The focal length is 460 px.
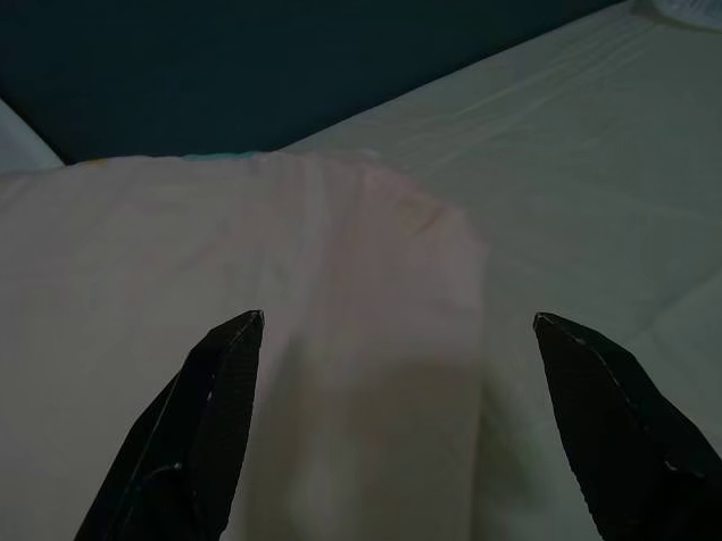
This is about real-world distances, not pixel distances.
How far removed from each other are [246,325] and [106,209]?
5.82 inches

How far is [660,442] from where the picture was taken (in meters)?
0.07

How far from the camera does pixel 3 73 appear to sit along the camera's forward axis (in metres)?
0.39

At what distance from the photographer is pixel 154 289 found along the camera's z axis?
0.18m

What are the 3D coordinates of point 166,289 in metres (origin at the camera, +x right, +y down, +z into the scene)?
(-0.079, 0.008, 0.186)

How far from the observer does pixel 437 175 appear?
0.51 metres

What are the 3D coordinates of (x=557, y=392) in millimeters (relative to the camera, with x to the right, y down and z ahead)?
(44, 27, 102)

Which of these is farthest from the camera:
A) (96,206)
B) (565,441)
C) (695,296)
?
(695,296)

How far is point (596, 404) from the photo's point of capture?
0.08 metres

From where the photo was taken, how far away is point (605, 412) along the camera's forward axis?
0.08 meters

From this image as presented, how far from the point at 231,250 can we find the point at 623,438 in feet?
0.56

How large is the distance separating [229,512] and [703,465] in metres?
0.08

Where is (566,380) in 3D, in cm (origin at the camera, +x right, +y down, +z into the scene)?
(4.3, 2.3, 9.6)

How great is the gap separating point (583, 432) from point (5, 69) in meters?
0.50

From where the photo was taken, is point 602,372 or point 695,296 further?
point 695,296

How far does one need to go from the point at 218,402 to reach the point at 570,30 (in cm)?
91.5

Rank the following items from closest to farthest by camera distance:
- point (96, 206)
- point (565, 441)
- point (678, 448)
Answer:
1. point (678, 448)
2. point (565, 441)
3. point (96, 206)

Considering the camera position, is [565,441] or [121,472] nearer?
[121,472]

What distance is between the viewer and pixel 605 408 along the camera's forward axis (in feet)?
0.27

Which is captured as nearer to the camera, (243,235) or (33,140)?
(243,235)

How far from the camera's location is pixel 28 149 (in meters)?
0.40

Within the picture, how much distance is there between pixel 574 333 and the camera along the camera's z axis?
3.78 inches

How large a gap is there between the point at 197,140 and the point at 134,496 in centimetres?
48.5
